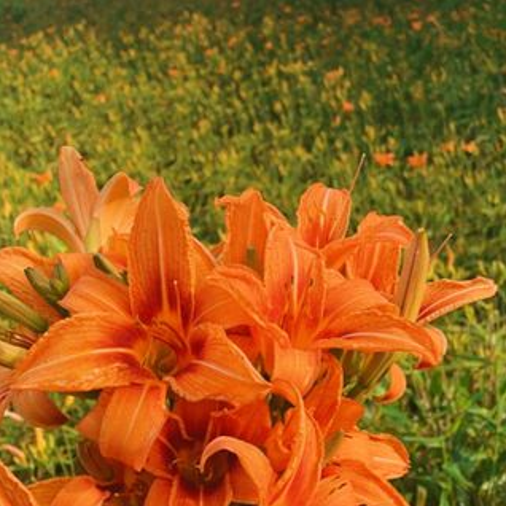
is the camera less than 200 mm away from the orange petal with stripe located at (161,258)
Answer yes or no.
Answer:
no
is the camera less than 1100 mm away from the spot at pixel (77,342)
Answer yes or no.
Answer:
yes
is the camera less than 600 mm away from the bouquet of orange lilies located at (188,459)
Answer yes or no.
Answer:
yes
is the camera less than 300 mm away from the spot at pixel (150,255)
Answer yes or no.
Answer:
no
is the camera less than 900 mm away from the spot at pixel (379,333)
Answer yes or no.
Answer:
yes
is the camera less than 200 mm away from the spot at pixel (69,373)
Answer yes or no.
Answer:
no
